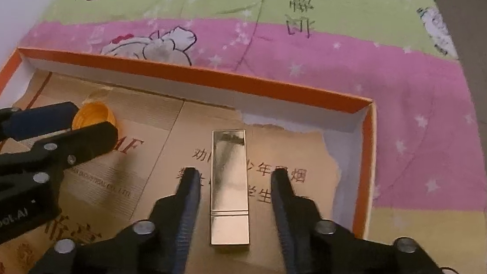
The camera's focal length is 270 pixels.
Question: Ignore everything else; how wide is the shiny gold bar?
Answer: 17 millimetres

